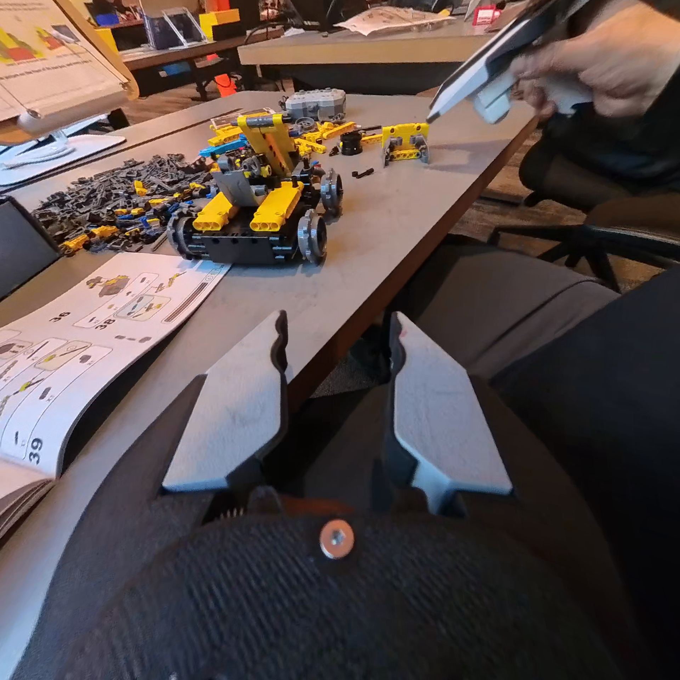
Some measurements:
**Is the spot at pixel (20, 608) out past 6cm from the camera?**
Yes

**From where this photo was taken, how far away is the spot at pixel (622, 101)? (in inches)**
Roughly 10.3in

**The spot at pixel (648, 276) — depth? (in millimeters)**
Roughly 1113mm

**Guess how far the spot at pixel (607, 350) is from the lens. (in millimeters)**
Roughly 147mm

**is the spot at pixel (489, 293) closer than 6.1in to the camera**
No

